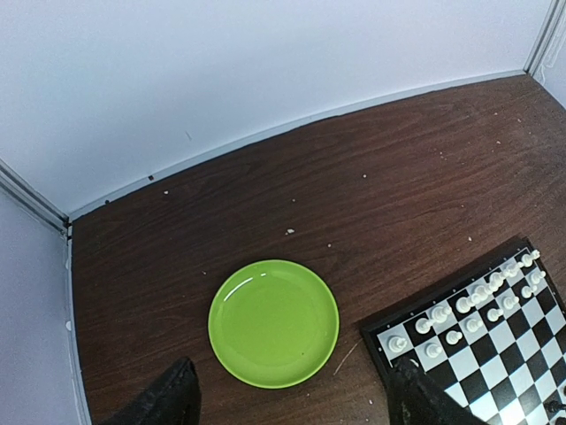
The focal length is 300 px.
Determine the distance from the green plate near x=273, y=322 to the spot at x=39, y=116.
0.440 meters
Which is nearer in depth, the spot at x=195, y=62 or the spot at x=188, y=205?
the spot at x=195, y=62
Could you estimate how far the green plate near x=273, y=322 is from the camera?
0.334 meters
